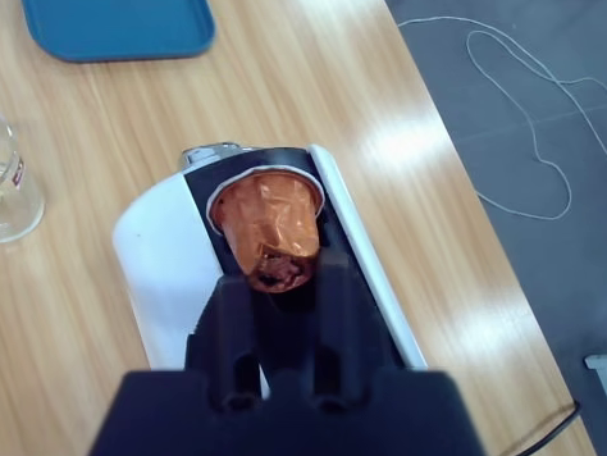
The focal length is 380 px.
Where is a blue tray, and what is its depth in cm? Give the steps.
Position in the image: (92, 9)
Endpoints: (24, 9), (209, 9)
Size in the image = 209 - 24 = 185 px
Physical size ≈ 17.0 cm
Depth = focal length × physical size / size in the image = 380 × 17.0 / 185 = 34.9 cm
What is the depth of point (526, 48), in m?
1.909
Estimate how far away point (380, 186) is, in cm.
42.9
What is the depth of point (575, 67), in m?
2.025
